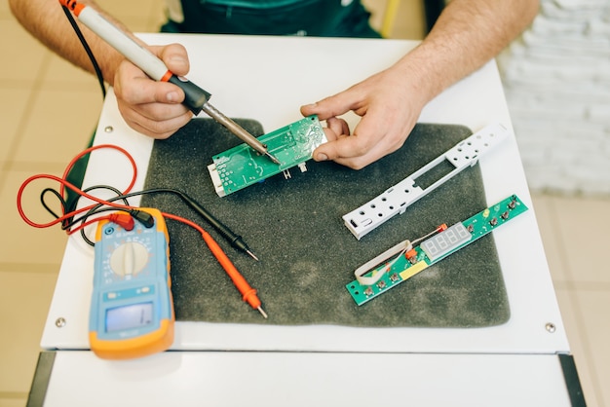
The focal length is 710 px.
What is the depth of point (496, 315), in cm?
80.2
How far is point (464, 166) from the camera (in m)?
0.90
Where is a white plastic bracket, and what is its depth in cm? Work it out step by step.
Pixel: (415, 192)
Opposite edges: (349, 229), (505, 128)
Span in the image = sqrt((505 - 349)^2 + (229 - 128)^2) = 186 px
Real span: about 22.7 cm
Distance from the camera = focal length * real span / span in the image = 710 * 22.7 / 186 = 86.7 cm
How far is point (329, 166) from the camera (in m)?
0.91
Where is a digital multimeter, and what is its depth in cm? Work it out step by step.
Pixel: (132, 290)
Opposite edges: (126, 358), (139, 208)
Span in the image = sqrt((139 - 126)^2 + (358 - 208)^2) = 151 px
Real span: about 16.2 cm
Distance from the camera = focal length * real span / span in the image = 710 * 16.2 / 151 = 76.2 cm
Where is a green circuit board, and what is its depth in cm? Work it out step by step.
Pixel: (436, 249)
Opposite edges: (352, 296), (521, 203)
Span in the image = sqrt((521 - 352)^2 + (296 - 203)^2) = 193 px
Real span: about 22.8 cm
Distance from the camera = focal length * real span / span in the image = 710 * 22.8 / 193 = 83.9 cm
